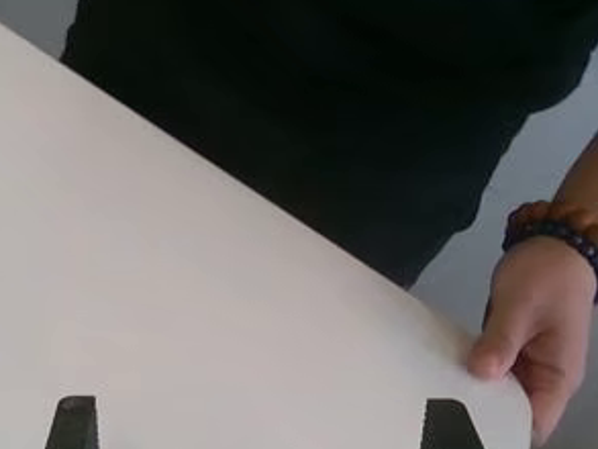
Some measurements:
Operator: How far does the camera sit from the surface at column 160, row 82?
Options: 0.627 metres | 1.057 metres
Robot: 0.627 metres
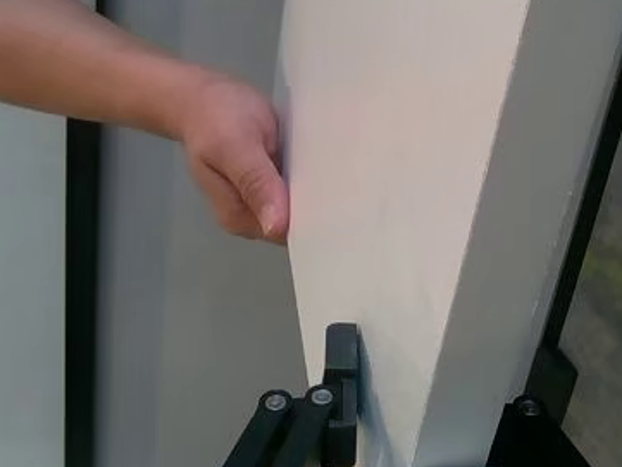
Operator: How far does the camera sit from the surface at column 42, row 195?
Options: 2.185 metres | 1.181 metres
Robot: 1.181 metres
